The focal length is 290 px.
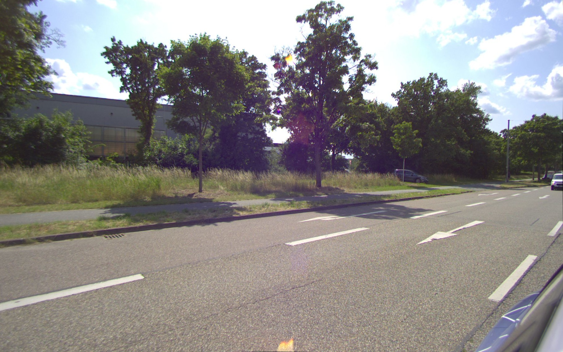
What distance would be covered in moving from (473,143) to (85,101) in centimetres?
5933

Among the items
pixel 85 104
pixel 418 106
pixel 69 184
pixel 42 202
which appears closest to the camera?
pixel 42 202

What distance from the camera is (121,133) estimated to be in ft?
101

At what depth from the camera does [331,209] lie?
472 inches

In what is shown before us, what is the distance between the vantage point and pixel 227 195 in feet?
47.6

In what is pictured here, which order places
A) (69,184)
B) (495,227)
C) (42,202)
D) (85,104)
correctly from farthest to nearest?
1. (85,104)
2. (69,184)
3. (42,202)
4. (495,227)

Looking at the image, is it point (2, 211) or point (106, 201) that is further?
point (106, 201)

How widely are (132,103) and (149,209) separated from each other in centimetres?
1646

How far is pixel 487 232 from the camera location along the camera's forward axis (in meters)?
7.66

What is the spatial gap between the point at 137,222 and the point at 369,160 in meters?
41.3

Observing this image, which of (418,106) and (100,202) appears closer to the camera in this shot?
(100,202)

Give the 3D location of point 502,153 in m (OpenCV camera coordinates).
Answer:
(43.46, -3.61, 56.31)

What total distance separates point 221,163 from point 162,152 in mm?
5559

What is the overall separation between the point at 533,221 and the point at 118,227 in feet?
41.1

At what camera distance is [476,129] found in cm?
5022

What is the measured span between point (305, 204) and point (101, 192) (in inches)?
328

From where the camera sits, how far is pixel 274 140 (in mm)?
32889

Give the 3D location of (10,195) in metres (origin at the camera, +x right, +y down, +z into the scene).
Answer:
(-10.28, 0.86, 11.22)

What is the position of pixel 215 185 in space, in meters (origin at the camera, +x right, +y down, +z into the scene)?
(-3.64, 0.71, 17.08)

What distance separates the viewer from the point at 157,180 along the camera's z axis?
14.8m

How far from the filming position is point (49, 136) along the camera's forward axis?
2305cm

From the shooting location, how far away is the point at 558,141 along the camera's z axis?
4932 cm

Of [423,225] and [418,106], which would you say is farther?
[418,106]
